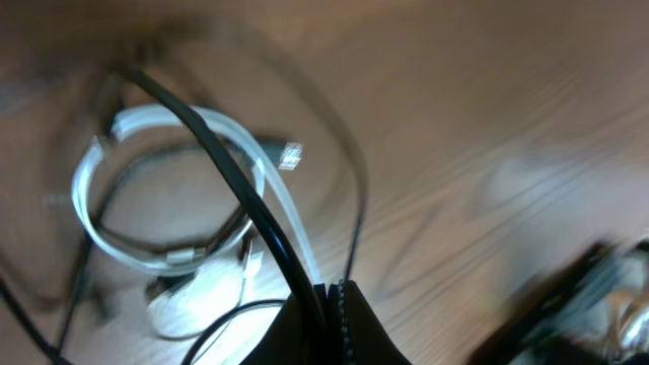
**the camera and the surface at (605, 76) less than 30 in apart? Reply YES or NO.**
YES.

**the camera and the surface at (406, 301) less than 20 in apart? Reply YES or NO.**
YES.

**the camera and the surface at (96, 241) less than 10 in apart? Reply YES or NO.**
YES.

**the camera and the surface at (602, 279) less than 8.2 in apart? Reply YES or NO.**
NO.

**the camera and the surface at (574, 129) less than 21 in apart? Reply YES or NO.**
YES.

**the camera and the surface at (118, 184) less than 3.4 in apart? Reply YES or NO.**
NO.

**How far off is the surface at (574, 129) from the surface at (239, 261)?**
Roughly 16.8 in.

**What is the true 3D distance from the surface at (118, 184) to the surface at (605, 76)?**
Roughly 22.0 in.

